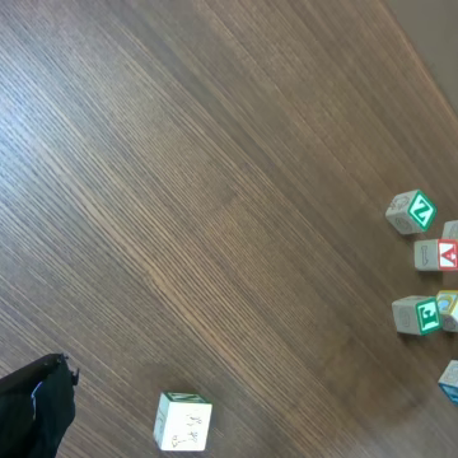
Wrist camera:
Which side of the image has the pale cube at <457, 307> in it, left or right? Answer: right
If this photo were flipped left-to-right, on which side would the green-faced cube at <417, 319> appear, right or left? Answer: left
